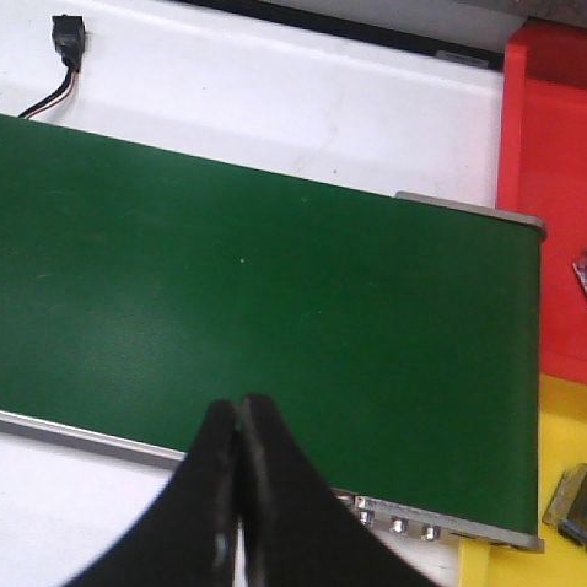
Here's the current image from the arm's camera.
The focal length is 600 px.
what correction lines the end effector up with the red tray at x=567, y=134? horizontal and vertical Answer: Right: 22.2 centimetres, up: 1.8 centimetres
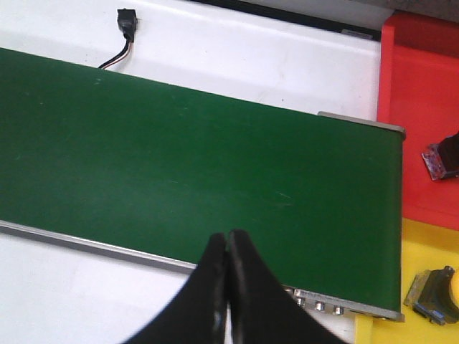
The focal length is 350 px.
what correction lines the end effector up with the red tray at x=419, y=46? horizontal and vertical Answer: Right: 22.8 centimetres, up: 5.3 centimetres
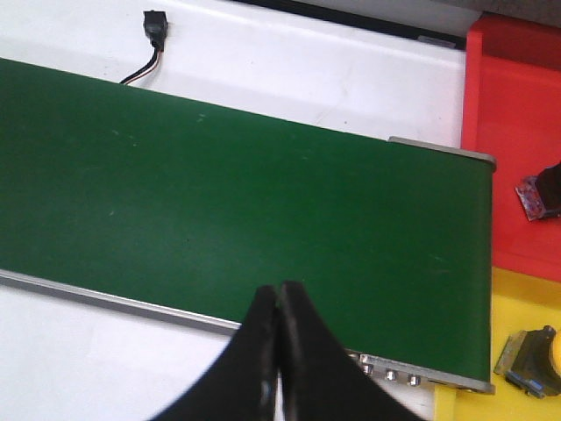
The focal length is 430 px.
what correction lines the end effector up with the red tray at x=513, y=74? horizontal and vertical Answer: Right: 22.7 centimetres, up: 3.7 centimetres
